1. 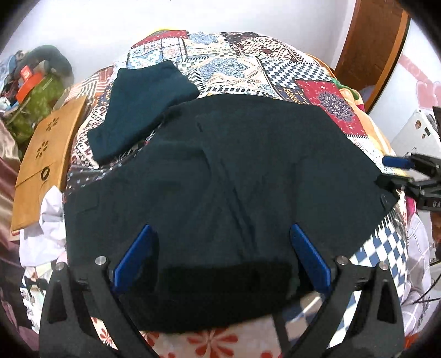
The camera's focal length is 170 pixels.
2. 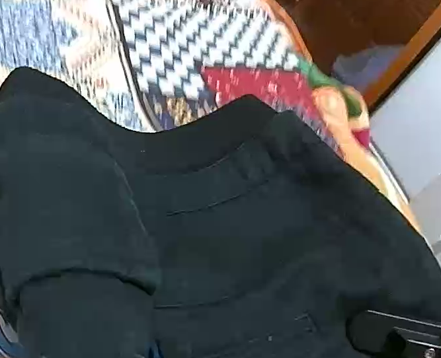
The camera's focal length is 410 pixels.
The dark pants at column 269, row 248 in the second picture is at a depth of 184 millimeters.
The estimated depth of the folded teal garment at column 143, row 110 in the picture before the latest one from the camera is 303 millimeters.
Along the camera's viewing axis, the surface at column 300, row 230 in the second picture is 195 millimeters out.
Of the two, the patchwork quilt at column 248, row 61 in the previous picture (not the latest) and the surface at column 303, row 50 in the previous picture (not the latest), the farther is the surface at column 303, row 50 in the previous picture (not the latest).
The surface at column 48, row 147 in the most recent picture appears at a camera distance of 137 millimeters.
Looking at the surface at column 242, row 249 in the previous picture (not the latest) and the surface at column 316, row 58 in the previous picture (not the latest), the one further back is the surface at column 316, row 58 in the previous picture (not the latest).
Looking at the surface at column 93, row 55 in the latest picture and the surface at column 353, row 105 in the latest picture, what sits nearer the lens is the surface at column 93, row 55 in the latest picture.
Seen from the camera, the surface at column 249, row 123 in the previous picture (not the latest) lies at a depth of 184 millimeters.
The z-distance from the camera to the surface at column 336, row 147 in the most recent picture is 488 millimeters.
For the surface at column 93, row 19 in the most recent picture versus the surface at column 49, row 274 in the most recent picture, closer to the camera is the surface at column 49, row 274 in the most recent picture.
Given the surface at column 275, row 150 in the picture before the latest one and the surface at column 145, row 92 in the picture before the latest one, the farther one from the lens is the surface at column 145, row 92 in the picture before the latest one.
